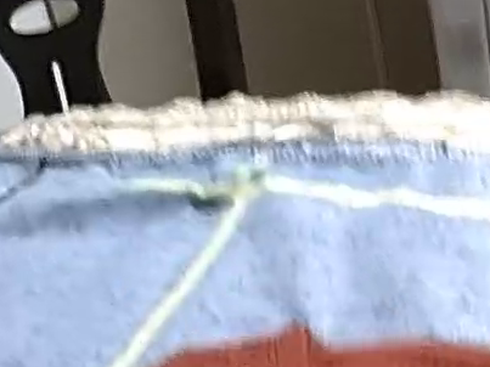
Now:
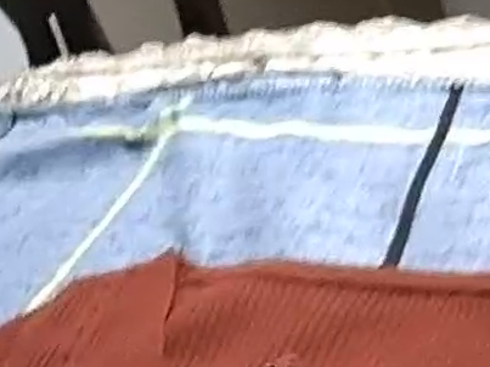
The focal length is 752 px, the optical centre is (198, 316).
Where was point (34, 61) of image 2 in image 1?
[34, 110]
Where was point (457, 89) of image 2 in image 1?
out of view
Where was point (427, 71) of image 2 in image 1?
out of view
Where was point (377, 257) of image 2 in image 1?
out of view
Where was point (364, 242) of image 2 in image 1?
out of view
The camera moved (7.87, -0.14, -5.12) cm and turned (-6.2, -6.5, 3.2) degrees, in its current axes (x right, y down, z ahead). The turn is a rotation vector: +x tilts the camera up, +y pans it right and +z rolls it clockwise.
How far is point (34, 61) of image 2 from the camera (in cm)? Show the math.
In image 1: (34, 110)
Lens distortion: too large to triangulate
Estimated depth: about 78.8 cm
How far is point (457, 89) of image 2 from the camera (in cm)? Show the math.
In image 1: out of view, so can't triangulate
Estimated depth: about 32.8 cm
